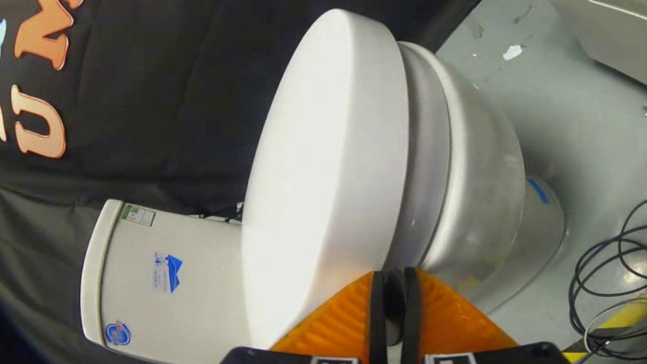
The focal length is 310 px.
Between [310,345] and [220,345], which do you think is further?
[220,345]

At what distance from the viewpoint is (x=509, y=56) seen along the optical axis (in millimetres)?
535

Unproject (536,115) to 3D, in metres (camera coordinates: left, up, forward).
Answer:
(-0.398, 0.142, 0.463)

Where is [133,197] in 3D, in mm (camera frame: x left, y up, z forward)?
(852, -98, 1164)

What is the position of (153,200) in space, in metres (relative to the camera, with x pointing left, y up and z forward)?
(0.759, -0.107, 1.199)

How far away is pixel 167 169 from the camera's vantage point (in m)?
1.16

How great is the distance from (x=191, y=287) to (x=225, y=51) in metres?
0.73

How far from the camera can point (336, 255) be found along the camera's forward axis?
143 mm

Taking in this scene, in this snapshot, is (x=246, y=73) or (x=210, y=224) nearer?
(x=210, y=224)

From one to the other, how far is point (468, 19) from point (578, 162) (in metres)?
0.58

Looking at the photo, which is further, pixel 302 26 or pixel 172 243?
pixel 302 26

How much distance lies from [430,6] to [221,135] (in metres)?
0.88

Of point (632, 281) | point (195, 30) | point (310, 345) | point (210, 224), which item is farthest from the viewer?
point (195, 30)

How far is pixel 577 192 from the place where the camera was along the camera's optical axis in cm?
36.8

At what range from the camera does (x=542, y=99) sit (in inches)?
17.83

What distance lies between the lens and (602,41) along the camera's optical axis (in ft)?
0.77

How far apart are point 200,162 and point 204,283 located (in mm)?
782

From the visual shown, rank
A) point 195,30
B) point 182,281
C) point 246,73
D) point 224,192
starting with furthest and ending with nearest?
1. point 224,192
2. point 246,73
3. point 195,30
4. point 182,281

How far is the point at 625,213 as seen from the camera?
0.928 feet

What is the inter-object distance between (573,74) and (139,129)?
128.8cm

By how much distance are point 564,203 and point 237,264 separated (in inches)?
23.14

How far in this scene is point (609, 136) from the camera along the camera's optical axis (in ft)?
1.06

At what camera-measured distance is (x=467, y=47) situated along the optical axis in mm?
661
